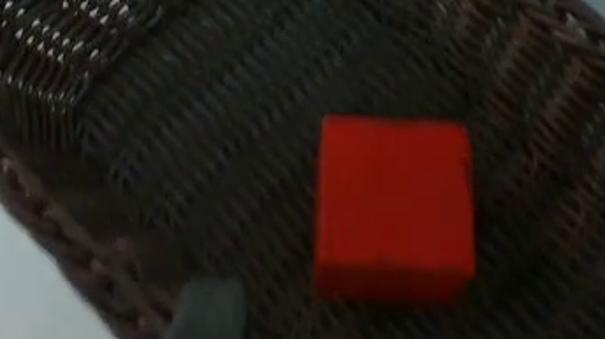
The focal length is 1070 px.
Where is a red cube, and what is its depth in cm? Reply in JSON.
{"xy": [396, 239], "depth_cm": 33.8}
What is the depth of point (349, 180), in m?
0.347
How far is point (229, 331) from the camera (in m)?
0.100
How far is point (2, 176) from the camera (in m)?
0.356
